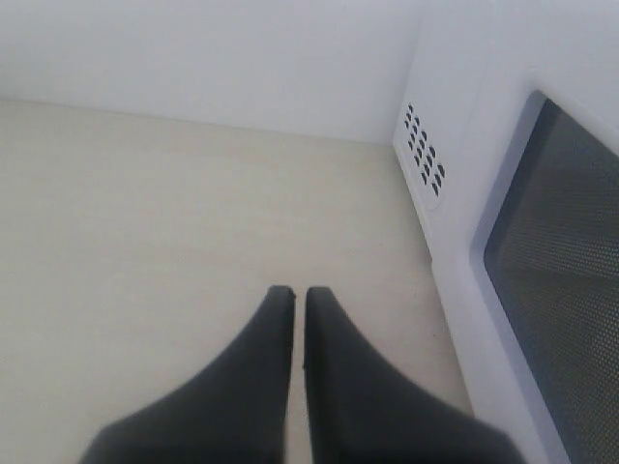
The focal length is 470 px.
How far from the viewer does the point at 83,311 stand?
1.186ft

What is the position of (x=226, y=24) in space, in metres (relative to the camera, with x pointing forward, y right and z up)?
(0.602, -0.102, 0.234)

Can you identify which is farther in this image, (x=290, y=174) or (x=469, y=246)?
(x=290, y=174)

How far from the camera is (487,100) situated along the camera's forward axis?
1.193 feet

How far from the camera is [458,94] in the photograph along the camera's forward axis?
42.9 cm

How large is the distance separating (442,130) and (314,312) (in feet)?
1.300

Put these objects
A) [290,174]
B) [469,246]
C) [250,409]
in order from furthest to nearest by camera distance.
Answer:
[290,174], [469,246], [250,409]

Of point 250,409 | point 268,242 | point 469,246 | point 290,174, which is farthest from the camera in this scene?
point 290,174

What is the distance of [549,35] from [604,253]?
0.441ft

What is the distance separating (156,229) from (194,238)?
0.039m

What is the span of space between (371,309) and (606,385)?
0.196 m

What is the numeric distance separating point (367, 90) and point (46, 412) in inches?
20.04

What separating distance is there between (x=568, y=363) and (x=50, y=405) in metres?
0.298

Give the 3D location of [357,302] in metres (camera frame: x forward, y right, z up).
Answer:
(0.401, 0.042, -0.077)

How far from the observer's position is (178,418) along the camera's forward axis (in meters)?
0.060

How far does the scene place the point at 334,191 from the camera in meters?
0.553

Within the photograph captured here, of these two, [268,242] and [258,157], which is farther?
[258,157]

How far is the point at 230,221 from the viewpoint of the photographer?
0.479 meters

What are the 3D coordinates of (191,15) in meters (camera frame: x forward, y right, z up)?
(0.597, -0.145, 0.243)

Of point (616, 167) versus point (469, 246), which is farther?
point (469, 246)

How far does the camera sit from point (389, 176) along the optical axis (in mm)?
599

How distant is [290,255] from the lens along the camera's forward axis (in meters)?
0.443

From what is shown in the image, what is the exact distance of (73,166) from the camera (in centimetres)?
54.1
